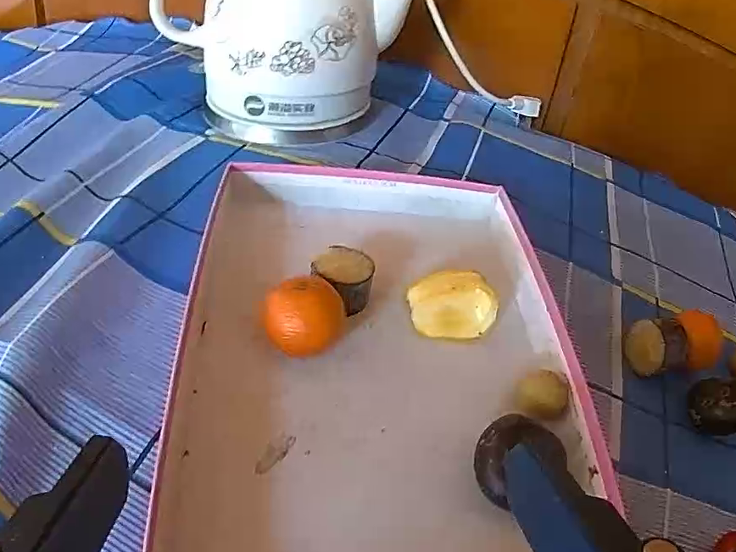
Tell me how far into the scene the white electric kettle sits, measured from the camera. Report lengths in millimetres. 355
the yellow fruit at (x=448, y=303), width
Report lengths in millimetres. 48
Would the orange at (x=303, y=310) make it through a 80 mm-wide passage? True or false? true
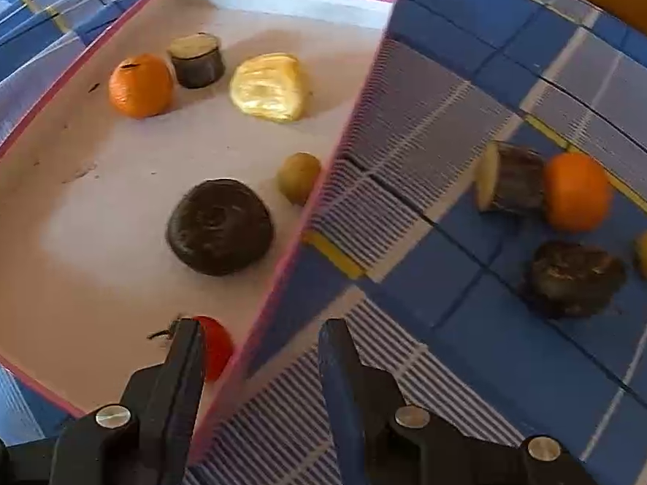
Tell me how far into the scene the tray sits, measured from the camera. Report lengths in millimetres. 222
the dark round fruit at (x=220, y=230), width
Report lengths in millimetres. 43
